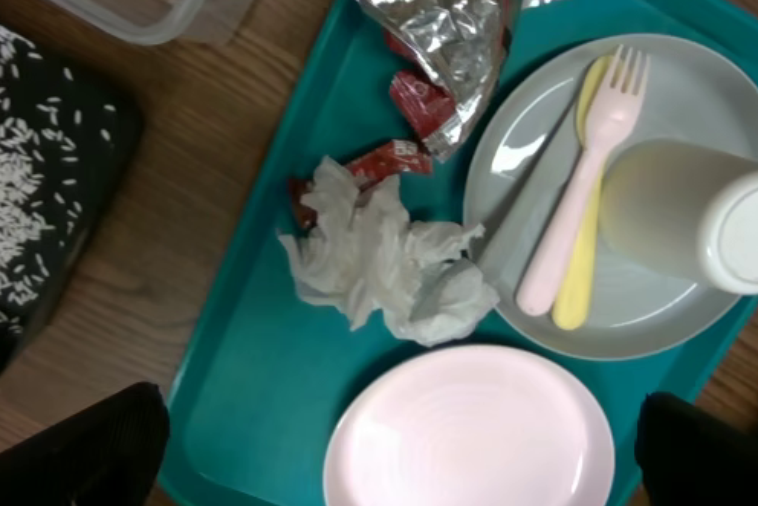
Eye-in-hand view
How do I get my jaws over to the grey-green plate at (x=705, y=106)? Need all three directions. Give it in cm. right: 17.3 cm / up: 1.4 cm / forward: 21.5 cm
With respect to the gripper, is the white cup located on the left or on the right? right
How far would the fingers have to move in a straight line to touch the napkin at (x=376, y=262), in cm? 15.5 cm
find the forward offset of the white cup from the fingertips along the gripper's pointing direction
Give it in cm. 12.5 cm
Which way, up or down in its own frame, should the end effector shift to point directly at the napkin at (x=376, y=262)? down
